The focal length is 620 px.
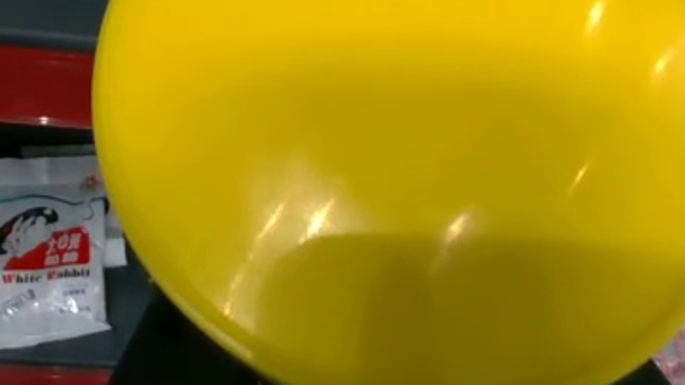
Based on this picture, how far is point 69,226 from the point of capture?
26.57 inches

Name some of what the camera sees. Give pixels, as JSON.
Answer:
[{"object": "yellow-lidded can", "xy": [416, 120]}]

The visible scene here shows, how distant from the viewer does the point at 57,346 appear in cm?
63.5

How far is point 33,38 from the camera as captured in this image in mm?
312

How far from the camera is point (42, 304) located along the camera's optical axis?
640 mm

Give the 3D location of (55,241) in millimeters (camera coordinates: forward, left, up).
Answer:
(665, 315, -55)

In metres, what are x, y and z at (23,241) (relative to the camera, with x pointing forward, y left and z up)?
(0.658, 0.349, -0.054)

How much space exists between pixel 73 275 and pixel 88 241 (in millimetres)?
40

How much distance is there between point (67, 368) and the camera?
630mm

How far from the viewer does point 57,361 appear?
0.629m

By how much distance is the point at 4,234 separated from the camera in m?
0.659

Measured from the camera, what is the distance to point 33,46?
1.019 feet

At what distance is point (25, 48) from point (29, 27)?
0.015 m
